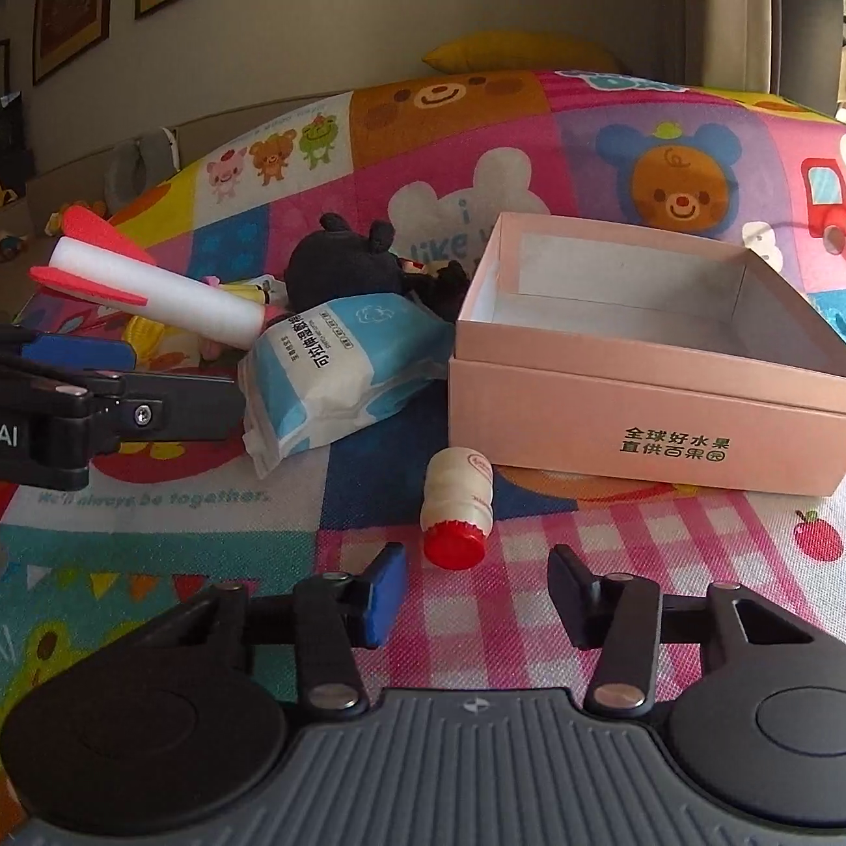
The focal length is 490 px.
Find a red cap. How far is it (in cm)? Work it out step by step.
Location: (455, 546)
Edges: (423, 545), (485, 545)
Span in the image = 485 − 423 = 62 px
Real span ≈ 2.1 cm
Distance = focal length × real span ÷ span in the image = 490 × 2.1 ÷ 62 = 16.6 cm
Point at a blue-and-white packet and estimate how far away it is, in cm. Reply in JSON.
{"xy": [339, 371], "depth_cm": 20.6}
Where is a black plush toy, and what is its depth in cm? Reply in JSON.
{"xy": [345, 261], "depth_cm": 26.3}
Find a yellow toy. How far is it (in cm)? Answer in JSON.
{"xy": [144, 336], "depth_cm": 27.0}
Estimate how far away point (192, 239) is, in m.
0.426
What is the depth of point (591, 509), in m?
0.198
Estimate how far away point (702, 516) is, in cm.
19.5
